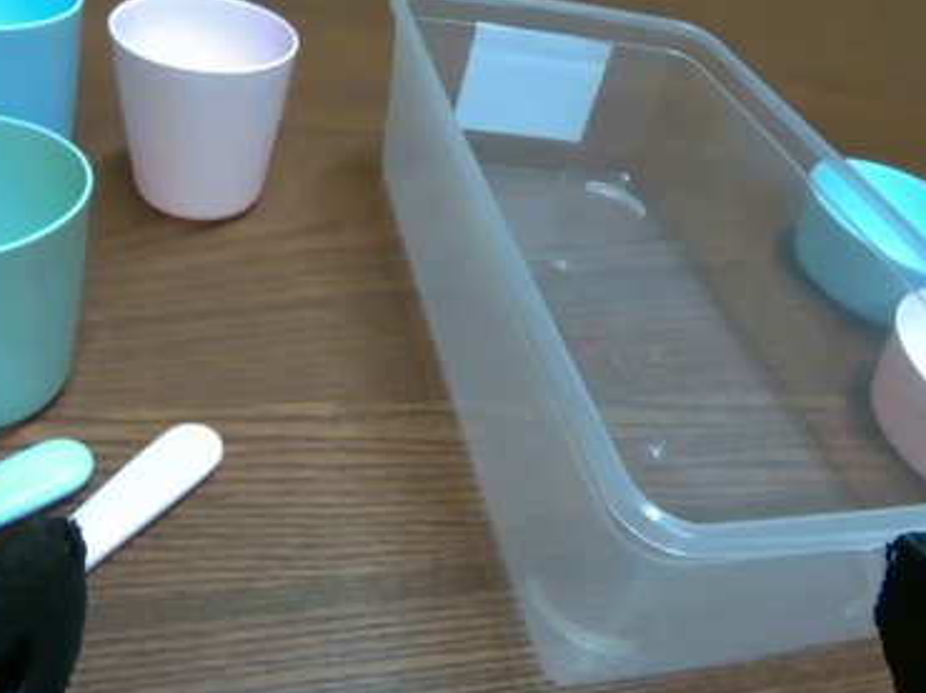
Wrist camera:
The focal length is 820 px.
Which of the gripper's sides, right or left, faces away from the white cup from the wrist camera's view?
right

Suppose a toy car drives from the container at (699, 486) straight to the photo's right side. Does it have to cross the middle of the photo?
no

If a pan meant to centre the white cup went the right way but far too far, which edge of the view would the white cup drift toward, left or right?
right

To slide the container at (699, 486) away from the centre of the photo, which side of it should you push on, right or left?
left

